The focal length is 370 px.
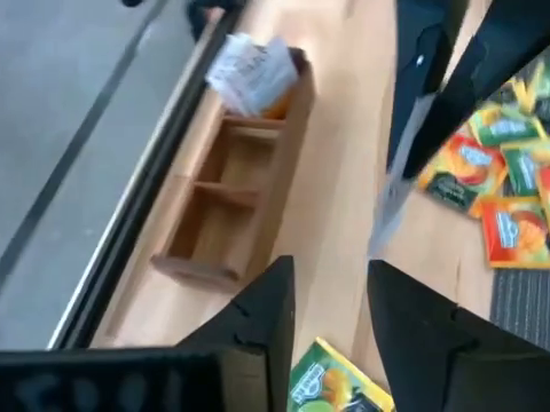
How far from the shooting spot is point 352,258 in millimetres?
326

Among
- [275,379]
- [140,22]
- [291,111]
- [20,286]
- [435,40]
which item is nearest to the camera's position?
[275,379]

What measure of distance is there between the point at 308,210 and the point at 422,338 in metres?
0.29

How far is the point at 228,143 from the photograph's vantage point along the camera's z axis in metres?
0.39

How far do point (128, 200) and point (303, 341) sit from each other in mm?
224

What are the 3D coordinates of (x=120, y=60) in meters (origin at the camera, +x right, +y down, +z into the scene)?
(-0.791, -0.754, 1.973)

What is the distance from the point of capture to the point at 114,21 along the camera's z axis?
7.025 feet

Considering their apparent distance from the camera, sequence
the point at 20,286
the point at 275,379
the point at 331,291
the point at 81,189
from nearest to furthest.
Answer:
the point at 275,379 → the point at 331,291 → the point at 20,286 → the point at 81,189

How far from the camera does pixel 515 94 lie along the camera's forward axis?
0.36 meters

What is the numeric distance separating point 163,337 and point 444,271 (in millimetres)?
250

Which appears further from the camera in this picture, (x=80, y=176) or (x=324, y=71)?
(x=80, y=176)

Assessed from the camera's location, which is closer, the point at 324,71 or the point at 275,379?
the point at 275,379

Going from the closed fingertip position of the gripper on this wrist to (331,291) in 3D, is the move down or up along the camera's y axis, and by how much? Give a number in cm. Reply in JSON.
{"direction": "down", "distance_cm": 5.4}

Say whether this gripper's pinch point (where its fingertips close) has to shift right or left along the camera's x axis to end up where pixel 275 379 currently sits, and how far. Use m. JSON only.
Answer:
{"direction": "left", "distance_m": 0.018}

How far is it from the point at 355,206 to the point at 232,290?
0.14 metres

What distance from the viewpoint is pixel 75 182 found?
5.386 feet

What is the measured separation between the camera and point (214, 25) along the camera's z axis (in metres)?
0.50

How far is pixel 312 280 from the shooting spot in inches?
12.81

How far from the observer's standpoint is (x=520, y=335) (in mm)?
267

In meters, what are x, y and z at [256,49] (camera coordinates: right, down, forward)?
(-0.018, -0.153, 0.367)

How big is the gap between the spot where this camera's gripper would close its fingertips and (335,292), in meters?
0.22

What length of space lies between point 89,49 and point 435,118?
2.37 metres

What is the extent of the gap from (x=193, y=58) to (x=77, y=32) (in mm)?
2118

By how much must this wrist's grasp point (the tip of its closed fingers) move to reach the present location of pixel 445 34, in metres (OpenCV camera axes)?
(0.038, -0.077, 0.010)

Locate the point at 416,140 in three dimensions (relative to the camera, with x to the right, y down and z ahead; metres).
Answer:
(0.049, -0.023, 0.125)

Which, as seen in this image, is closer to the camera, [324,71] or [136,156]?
[324,71]

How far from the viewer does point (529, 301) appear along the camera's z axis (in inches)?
10.86
